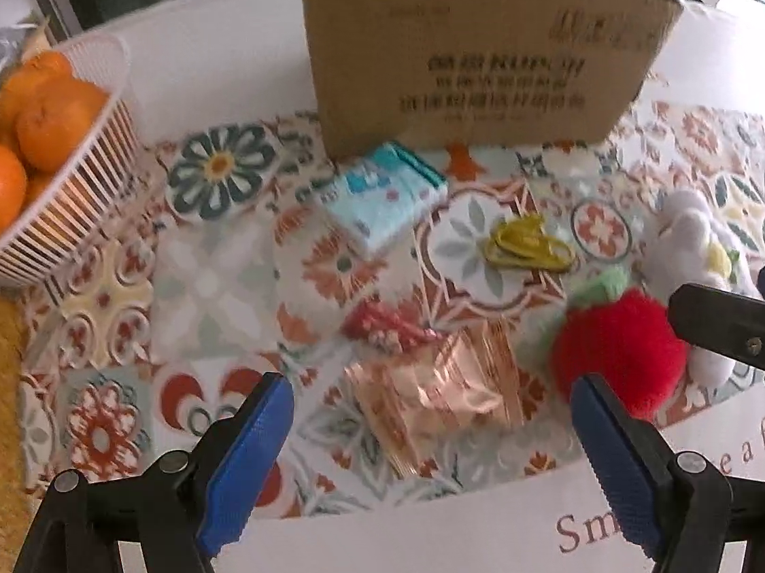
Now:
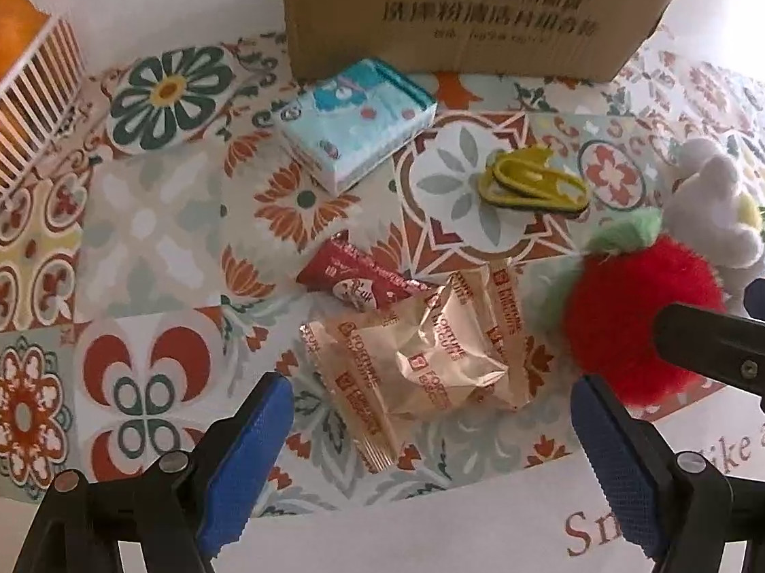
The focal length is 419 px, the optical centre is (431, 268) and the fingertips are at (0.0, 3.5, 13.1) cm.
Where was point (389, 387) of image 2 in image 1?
[411, 413]
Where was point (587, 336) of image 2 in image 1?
[569, 374]
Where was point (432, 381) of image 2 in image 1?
[444, 408]
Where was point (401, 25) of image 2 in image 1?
[416, 114]
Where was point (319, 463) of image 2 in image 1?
[357, 473]
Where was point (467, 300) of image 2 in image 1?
[471, 346]
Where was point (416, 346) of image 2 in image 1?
[432, 382]
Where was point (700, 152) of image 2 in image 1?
[678, 206]
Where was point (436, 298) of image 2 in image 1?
[447, 345]
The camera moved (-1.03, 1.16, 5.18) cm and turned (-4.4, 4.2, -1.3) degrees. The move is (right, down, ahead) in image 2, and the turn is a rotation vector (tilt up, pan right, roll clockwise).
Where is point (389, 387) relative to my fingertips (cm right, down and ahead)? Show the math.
Same point in image 1: (411, 413)
Lens distortion: small
Corrected for the turn = (411, 413) rotated by (4.4, -4.2, 1.3) degrees = (378, 378)
Parallax in x = 378 - 389 = -11 px
Pixels from centre = 378 - 431 = -53 px
Depth = (focal length * move right - pixels from centre * move ahead) / parallax = (419 * (-1.03) - (-53) * 5.18) / (-11) = (-431.57 - (-274.54)) / (-11) = -157.03 / (-11) = 14.3 cm
Right of the camera ~ -1.5 cm
Down from the camera ~ 4.2 cm
From the fingertips = (right, down, depth) - fingertips = (-1.5, 4.2, 14.3) - (0.0, 3.5, 13.1) = (-1.5, 0.7, 1.2) cm
Is that point where the fingertips would close? maybe
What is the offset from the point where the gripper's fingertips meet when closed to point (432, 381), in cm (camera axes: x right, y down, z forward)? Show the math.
Same point in image 1: (444, 408)
Lens distortion: small
Corrected for the turn = (444, 408) rotated by (4.4, -4.2, 1.3) degrees = (411, 373)
Parallax in x = 411 - 432 = -21 px
Pixels from centre = 411 - 431 = -20 px
Depth = (focal length * move right - pixels from centre * move ahead) / parallax = (419 * (-1.03) - (-20) * 5.18) / (-21) = (-431.57 - (-103.6)) / (-21) = -327.97 / (-21) = 15.6 cm
Right of the camera = (x - centre x) * depth / focal length = (432 - 431) * 15.6 / 419 = 0.0 cm
Down from the camera = (y - centre y) * depth / focal length = (381 - 268) * 15.6 / 419 = 4.2 cm
From the fingertips = (right, down, depth) - fingertips = (0.0, 4.2, 15.6) - (0.0, 3.5, 13.1) = (0.0, 0.7, 2.5) cm
Is that point where the fingertips would close? no
